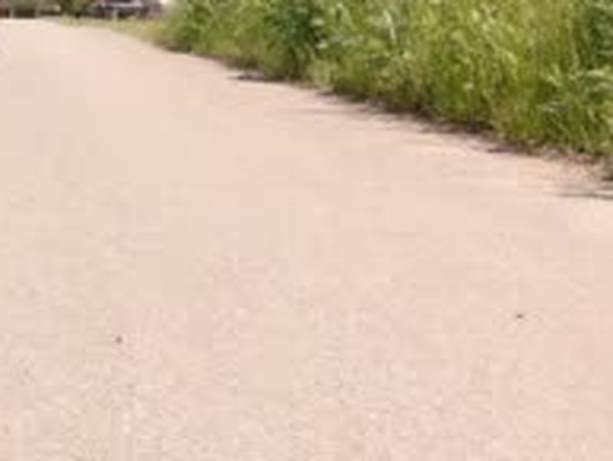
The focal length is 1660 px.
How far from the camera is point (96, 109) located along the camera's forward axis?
1109 centimetres

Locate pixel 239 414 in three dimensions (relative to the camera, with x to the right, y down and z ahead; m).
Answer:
(-0.14, 0.38, 3.43)

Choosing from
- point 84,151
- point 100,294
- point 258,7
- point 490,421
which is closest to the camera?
point 490,421

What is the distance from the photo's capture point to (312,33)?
55.1 feet

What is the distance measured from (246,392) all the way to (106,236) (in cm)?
199

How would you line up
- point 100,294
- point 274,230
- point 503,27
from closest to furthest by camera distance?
1. point 100,294
2. point 274,230
3. point 503,27

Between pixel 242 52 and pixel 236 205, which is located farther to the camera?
pixel 242 52

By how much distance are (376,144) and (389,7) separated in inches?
158

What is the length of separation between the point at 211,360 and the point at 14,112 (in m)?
6.79

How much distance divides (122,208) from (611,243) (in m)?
1.74

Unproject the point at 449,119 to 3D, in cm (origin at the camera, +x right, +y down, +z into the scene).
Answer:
(92, -73, 1109)

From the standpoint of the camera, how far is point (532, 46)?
10.2 meters

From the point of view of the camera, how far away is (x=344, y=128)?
1034 centimetres

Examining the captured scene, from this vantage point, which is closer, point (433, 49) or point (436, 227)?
point (436, 227)

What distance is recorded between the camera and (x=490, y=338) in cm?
424

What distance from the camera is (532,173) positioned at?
8107 mm

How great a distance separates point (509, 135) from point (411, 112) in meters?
2.14

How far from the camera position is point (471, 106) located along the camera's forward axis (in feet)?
35.3

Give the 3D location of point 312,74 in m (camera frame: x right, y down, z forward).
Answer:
(0.06, -1.50, 16.10)

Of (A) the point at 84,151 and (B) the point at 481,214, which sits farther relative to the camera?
(A) the point at 84,151

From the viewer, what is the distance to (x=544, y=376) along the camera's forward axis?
3870 mm

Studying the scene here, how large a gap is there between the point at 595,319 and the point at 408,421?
1.25 metres

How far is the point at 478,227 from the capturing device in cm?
612
